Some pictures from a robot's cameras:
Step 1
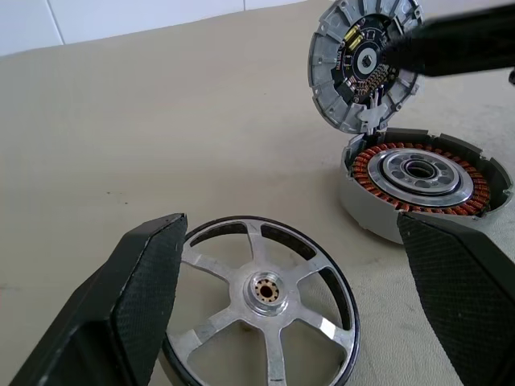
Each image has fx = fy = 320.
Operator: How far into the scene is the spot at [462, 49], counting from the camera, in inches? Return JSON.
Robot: {"result_in": 5.8}
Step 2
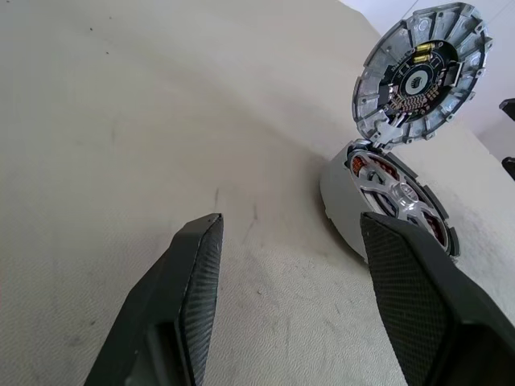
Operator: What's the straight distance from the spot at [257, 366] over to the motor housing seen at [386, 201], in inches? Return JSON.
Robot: {"result_in": 4.6}
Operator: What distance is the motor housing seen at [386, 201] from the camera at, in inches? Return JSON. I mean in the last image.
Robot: {"result_in": 7.0}
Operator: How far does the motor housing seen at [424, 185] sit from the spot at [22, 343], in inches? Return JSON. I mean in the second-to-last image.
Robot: {"result_in": 8.1}
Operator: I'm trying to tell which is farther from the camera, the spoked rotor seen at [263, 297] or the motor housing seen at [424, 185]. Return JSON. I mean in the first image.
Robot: {"result": "motor housing"}
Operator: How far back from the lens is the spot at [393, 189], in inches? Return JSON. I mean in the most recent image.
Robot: {"result_in": 7.4}
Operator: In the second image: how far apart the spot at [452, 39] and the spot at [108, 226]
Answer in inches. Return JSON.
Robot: {"result_in": 7.9}
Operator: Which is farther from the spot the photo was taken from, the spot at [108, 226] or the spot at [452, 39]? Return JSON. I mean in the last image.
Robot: {"result": "spot at [452, 39]"}
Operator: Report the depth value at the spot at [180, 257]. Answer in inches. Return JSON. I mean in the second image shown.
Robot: {"result_in": 3.1}
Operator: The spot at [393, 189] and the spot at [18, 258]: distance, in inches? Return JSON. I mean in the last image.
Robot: {"result_in": 7.1}
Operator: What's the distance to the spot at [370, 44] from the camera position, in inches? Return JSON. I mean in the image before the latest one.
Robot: {"result_in": 7.4}
